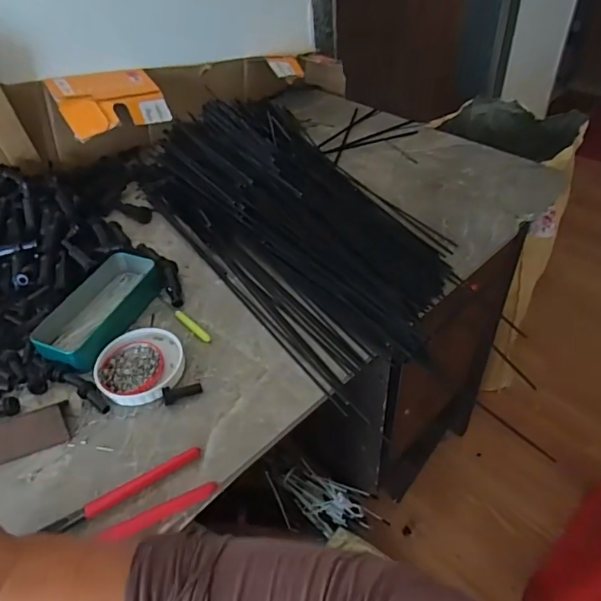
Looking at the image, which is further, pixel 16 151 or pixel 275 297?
pixel 16 151

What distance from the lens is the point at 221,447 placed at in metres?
0.45

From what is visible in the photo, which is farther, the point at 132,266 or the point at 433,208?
the point at 433,208

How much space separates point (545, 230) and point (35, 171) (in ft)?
2.79

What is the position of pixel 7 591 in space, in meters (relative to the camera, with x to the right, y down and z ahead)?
(-0.163, 0.162, 0.273)

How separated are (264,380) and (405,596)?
27.6 cm

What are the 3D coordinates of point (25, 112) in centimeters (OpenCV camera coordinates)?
(-43.6, -29.7, 77.8)

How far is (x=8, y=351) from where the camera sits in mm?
547

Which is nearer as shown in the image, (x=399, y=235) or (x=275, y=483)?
(x=399, y=235)

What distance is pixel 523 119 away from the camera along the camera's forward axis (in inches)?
41.27

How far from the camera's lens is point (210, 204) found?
2.303ft

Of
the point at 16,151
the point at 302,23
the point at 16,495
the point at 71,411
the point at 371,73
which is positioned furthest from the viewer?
the point at 371,73

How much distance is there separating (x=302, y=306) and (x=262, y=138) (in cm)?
36.1

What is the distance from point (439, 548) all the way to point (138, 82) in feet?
3.77

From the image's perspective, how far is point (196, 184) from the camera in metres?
0.73

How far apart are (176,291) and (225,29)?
0.79 m

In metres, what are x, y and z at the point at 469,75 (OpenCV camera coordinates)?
(0.659, -0.880, 1.920)

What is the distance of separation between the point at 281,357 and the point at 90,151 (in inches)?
22.44

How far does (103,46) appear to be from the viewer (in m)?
1.05

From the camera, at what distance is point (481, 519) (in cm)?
117.4

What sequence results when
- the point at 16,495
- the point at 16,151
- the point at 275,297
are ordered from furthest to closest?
1. the point at 16,151
2. the point at 275,297
3. the point at 16,495

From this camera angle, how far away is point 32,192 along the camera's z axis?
0.71 meters

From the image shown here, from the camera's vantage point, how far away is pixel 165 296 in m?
0.60
